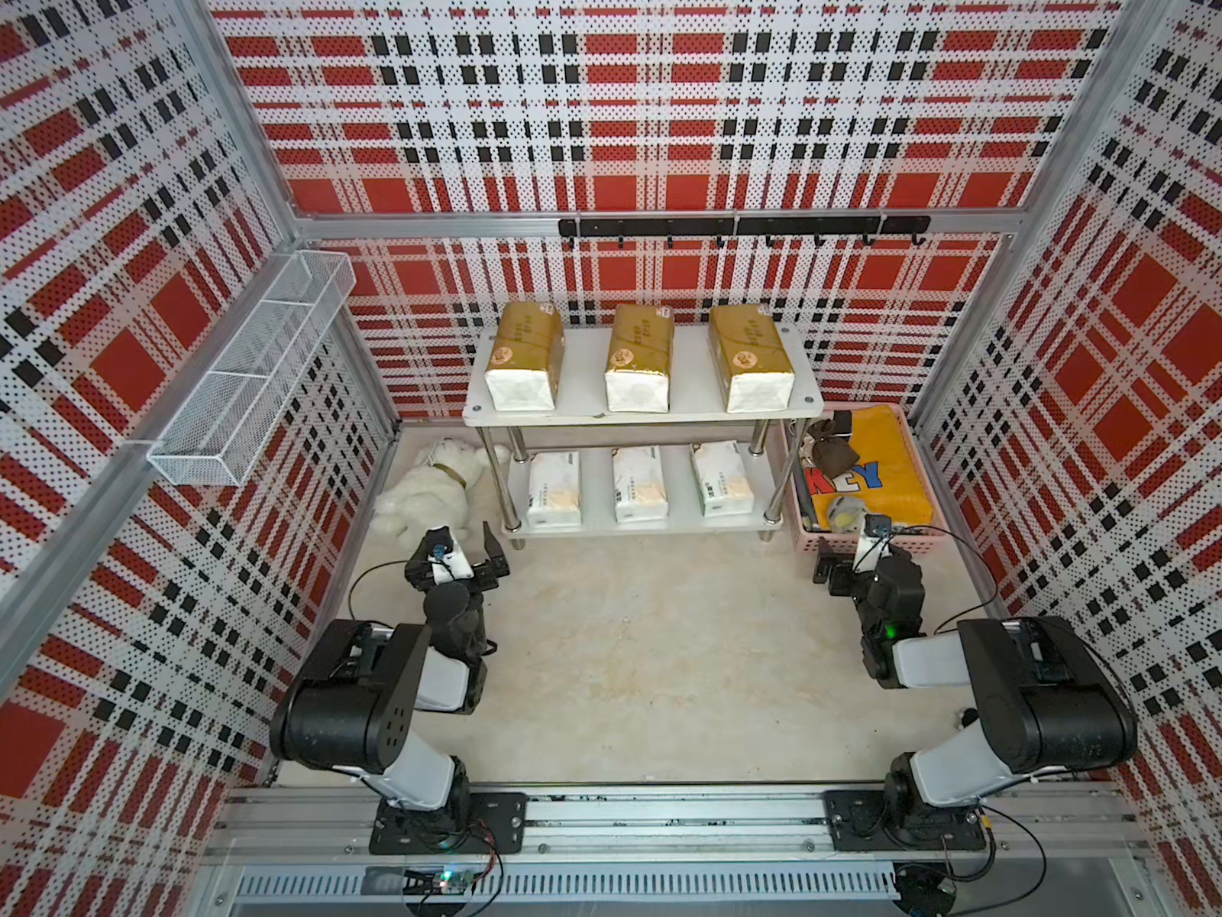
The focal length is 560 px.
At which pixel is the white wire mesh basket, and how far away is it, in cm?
(246, 387), 75.7 cm
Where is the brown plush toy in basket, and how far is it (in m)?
(833, 455), 1.044 m
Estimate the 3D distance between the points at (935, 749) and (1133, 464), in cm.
47.9
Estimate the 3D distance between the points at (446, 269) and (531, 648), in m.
0.68
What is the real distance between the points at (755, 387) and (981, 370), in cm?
62.5
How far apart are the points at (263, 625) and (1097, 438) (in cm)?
127.1
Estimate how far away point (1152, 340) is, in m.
0.72
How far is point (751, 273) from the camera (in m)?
1.02
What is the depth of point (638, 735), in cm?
83.4
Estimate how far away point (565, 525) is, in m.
0.98
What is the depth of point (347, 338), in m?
1.07
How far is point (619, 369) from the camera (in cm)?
71.2
